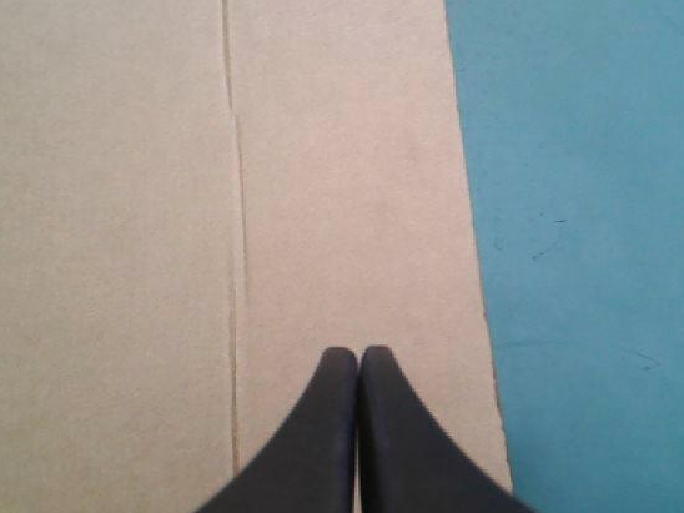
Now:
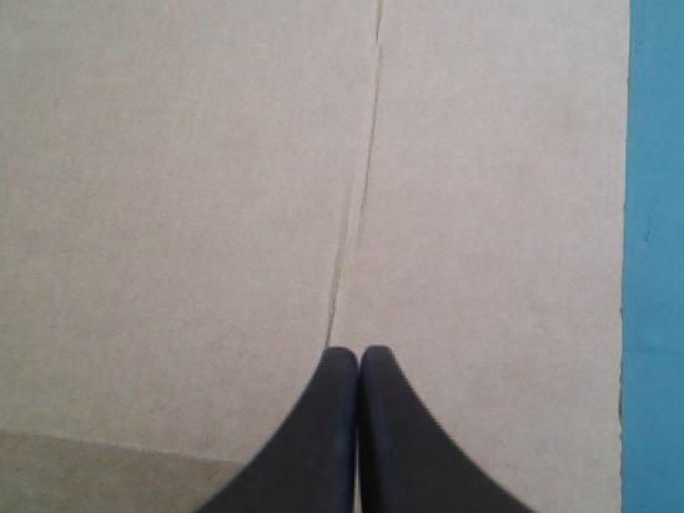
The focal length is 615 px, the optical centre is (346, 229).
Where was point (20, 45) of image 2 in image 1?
out of view
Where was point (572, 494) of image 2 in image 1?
hidden
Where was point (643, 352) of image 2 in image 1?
[507, 347]
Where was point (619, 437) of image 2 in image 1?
[499, 426]
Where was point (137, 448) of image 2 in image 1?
out of view
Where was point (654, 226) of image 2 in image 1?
[499, 233]
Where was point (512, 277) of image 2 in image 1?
[387, 304]
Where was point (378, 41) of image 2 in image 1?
[233, 110]
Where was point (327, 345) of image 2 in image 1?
[234, 401]
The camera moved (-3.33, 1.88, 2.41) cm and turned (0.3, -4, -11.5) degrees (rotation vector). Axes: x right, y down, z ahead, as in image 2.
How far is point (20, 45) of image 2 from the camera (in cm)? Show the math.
Match in image 1: out of view, so can't triangulate
Estimated depth ≈ 26.7 cm
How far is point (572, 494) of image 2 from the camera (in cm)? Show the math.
Match in image 1: hidden, so can't triangulate
Estimated depth ≈ 20.5 cm
